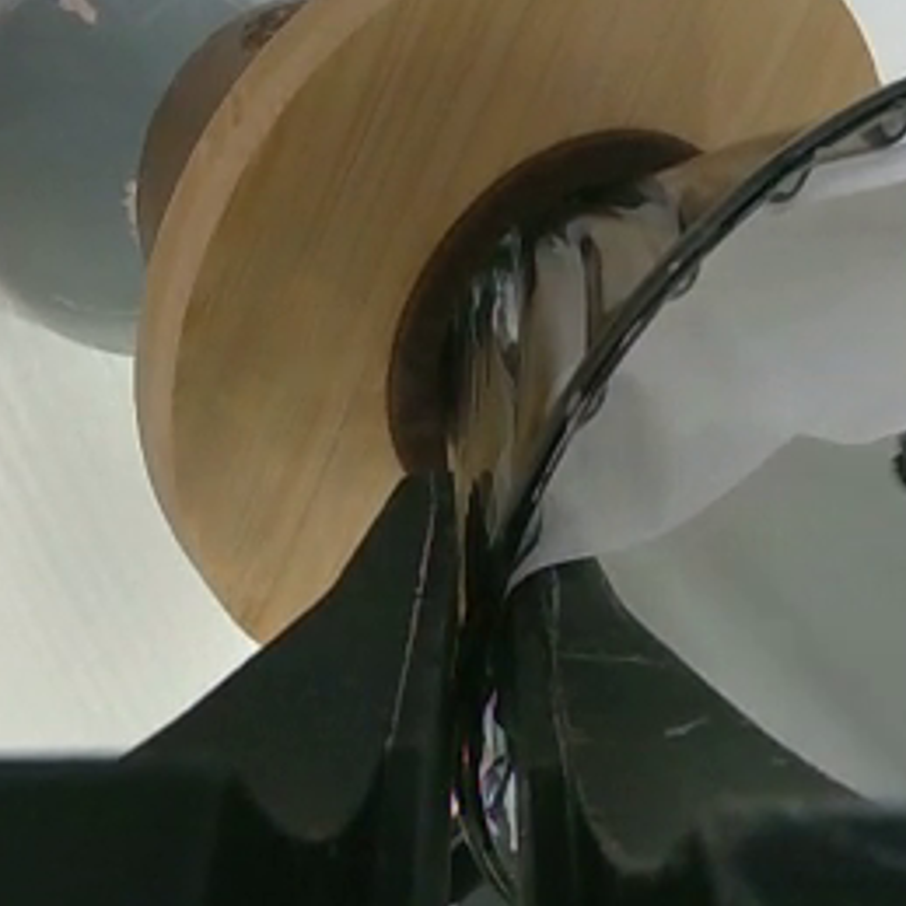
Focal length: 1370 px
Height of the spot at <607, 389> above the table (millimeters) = 199
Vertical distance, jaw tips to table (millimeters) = 174
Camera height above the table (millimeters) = 282
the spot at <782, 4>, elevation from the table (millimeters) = 157
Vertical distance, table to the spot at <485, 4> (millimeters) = 151
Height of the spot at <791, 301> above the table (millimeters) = 207
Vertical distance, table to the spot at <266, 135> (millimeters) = 150
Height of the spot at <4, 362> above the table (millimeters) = 0
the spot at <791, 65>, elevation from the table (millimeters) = 158
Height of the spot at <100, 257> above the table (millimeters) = 0
